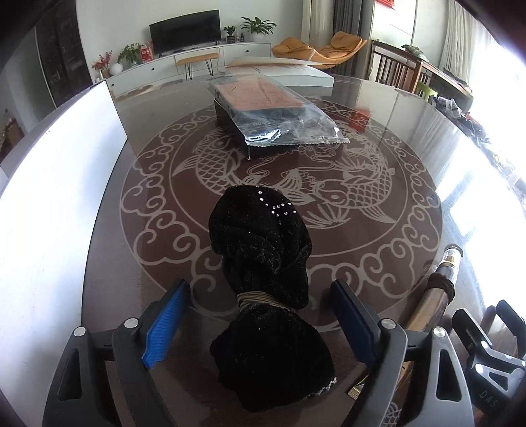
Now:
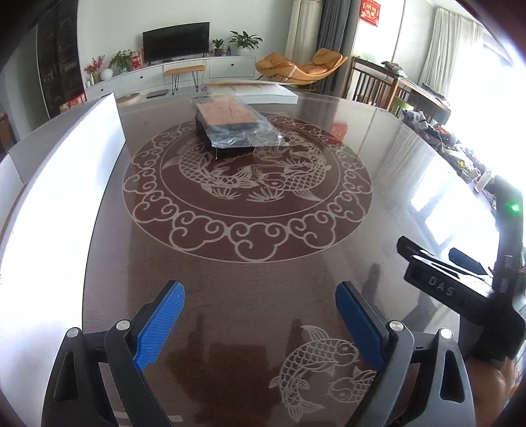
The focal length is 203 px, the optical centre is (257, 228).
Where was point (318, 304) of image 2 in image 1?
hidden
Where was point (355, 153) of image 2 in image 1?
[413, 150]
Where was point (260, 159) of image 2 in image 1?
[309, 158]
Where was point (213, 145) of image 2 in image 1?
[248, 141]
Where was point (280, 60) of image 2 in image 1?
[297, 44]
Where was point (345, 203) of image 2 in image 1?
[419, 224]
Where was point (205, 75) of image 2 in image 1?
[219, 63]
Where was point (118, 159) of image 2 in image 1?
[117, 164]
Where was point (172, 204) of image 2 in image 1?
[188, 234]
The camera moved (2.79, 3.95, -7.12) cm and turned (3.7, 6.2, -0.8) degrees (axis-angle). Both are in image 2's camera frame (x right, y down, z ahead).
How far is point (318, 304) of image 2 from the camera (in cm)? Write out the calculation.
Match in image 1: hidden, so can't triangulate
Depth by eye ~ 15.9 cm
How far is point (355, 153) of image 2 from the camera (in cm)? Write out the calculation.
Match in image 1: (413, 150)
Lens distortion: too large to triangulate
Depth by eye ~ 31.9 cm
